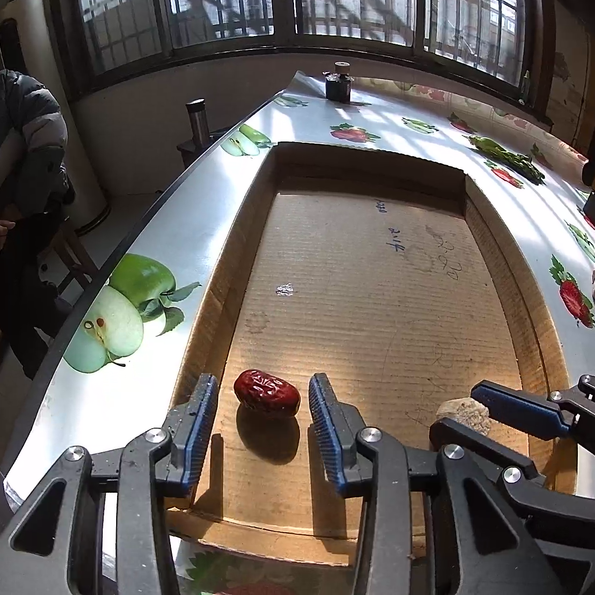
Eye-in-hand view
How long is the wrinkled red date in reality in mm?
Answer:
30
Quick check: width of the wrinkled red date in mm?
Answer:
17
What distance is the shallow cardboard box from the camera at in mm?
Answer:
181
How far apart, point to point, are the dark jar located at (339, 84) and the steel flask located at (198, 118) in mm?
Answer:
654
